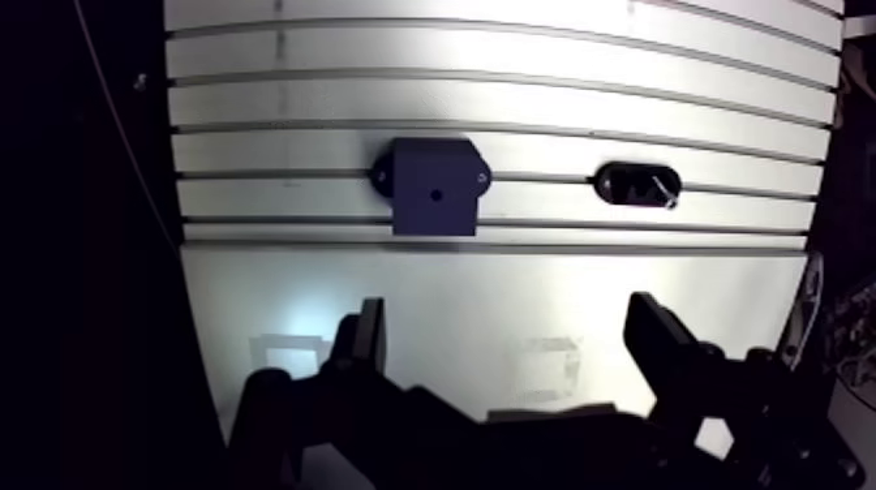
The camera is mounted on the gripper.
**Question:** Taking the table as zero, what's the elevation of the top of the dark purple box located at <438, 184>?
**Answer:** Approximately 6.7 centimeters

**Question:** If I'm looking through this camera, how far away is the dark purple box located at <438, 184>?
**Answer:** Approximately 42.6 centimeters

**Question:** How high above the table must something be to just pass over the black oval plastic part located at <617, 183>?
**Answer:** Approximately 4.3 centimeters

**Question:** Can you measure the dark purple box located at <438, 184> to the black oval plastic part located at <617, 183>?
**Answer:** Approximately 19.9 centimeters

